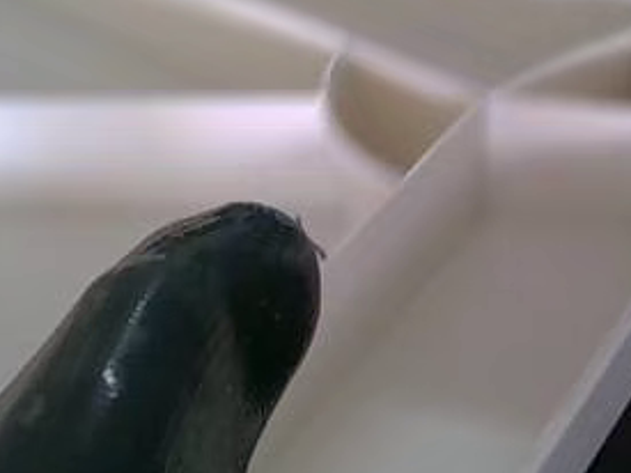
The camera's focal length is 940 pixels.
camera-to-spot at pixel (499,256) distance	0.213 meters
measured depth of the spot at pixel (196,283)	0.079 meters
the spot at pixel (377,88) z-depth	0.235 meters
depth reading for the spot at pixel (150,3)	0.279 meters
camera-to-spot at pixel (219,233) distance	0.089 meters
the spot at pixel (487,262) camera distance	0.211 meters
